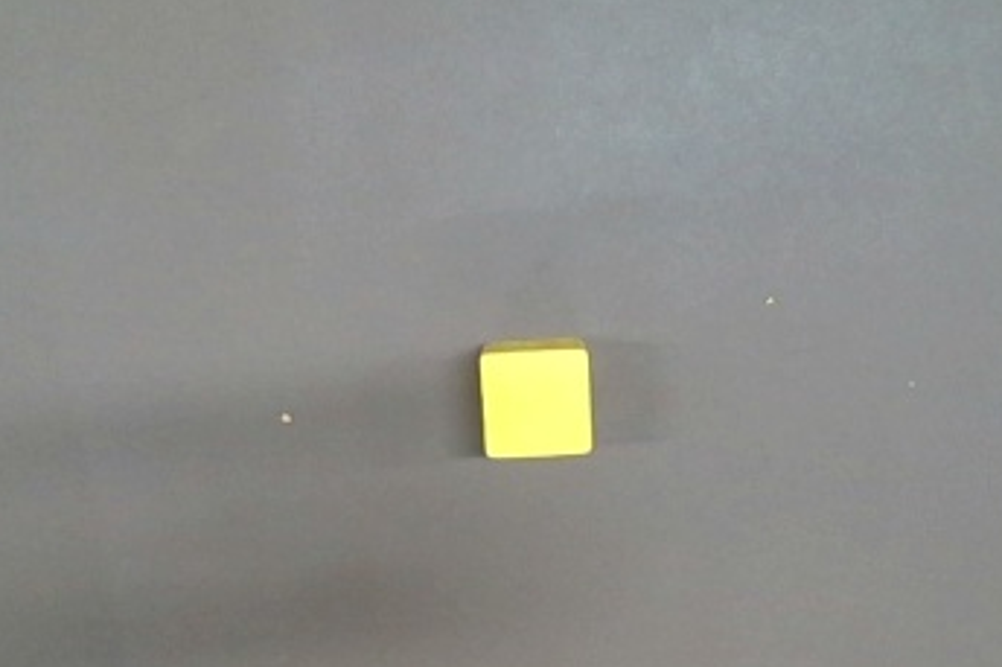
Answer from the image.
Do you know how wide the small bright yellow block is? Use m. No need to be exact.

0.05 m

Tell me how far into the scene the small bright yellow block sits, measured from the camera. Use m. No need to be exact.

0.52 m

